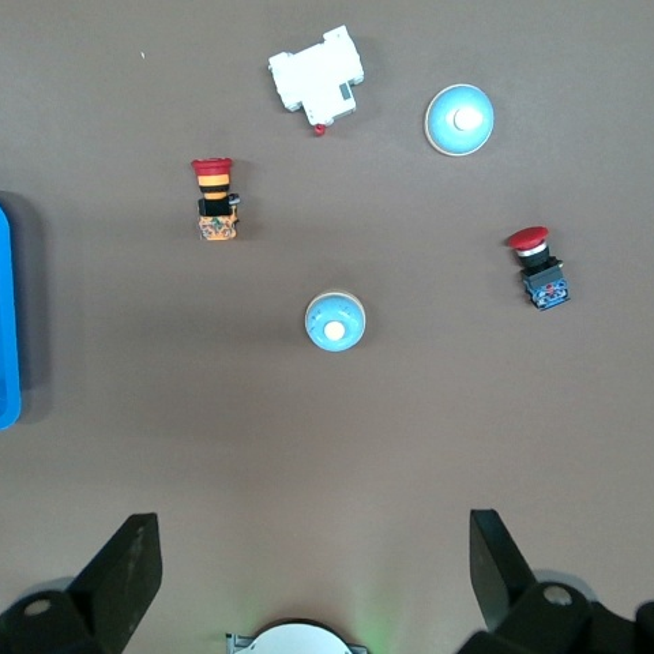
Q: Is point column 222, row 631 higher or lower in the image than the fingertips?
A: lower
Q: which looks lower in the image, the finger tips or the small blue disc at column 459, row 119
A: the finger tips
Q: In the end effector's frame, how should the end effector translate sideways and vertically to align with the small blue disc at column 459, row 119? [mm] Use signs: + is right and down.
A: 111, -208
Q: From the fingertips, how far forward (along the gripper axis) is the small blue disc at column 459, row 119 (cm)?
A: 32.2
